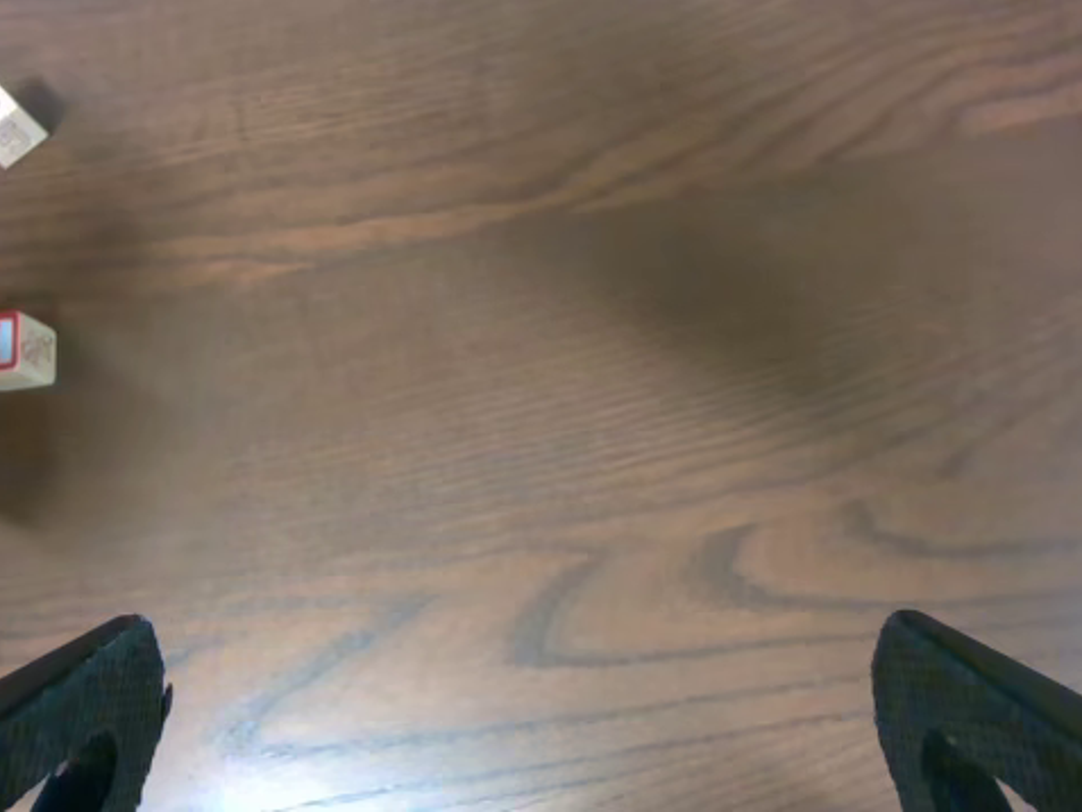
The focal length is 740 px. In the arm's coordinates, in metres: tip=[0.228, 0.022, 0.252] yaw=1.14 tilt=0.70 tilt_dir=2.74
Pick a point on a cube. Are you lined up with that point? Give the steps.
Cube: pixel (7, 343)
Going straight down, the gripper lands at: (521, 625)
Error right in the picture ≈ -0.248 m
Error up in the picture ≈ 0.128 m
Picture right, in the arm's axes = (cos(yaw), sin(yaw)) = (cos(1.14), sin(1.14)) = (0.418, 0.909)
Picture up, in the arm's axes = (-sin(yaw), cos(yaw)) = (-0.909, 0.418)
Move = error right * picture right + error up * picture up = -0.248 * (0.418, 0.909) + 0.128 * (-0.909, 0.418) = (-0.220, -0.172) m
Goal = tip + move = (0.228, 0.022) + (-0.220, -0.172) = (0.008, -0.150) m
Length of the move = sqrt((-0.220)^2 + (-0.172)^2) = 0.279 m
Lined up (within 0.02 m)? 0.279 >= 0.02, so no
